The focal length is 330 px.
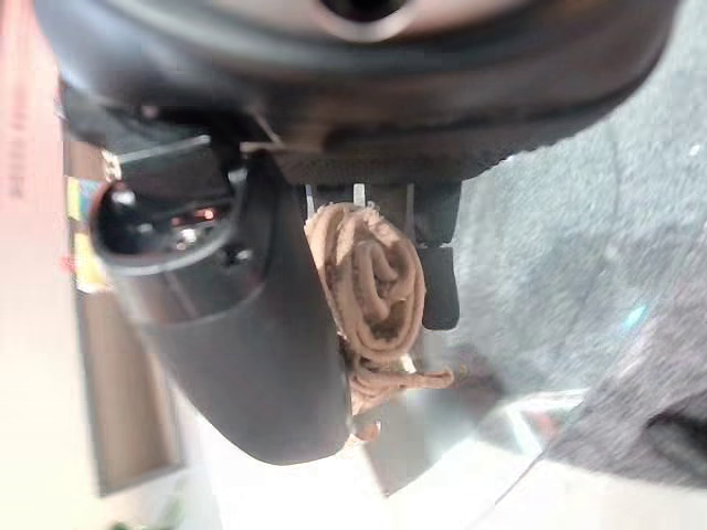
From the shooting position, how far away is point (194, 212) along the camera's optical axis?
0.059m

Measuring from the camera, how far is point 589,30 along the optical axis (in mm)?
40

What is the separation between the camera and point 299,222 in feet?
0.239

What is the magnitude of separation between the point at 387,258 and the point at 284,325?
3.7 cm

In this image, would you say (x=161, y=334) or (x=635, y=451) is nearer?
(x=161, y=334)

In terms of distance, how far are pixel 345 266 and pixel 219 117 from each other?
5.0 centimetres

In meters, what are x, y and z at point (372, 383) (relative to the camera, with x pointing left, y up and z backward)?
(-0.007, -0.034, -0.104)

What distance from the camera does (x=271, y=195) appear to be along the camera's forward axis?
0.062 meters

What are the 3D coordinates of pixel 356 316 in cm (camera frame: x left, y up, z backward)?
(-0.2, -1.2, -9.4)

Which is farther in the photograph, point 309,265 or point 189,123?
point 309,265

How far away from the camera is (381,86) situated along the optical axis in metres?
0.046

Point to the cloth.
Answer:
(371, 292)

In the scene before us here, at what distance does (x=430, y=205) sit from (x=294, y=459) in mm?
94

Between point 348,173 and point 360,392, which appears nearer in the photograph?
point 348,173

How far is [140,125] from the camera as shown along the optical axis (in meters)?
0.052

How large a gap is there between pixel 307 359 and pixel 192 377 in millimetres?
25

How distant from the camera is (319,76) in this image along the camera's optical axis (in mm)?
44

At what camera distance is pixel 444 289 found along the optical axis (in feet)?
0.407
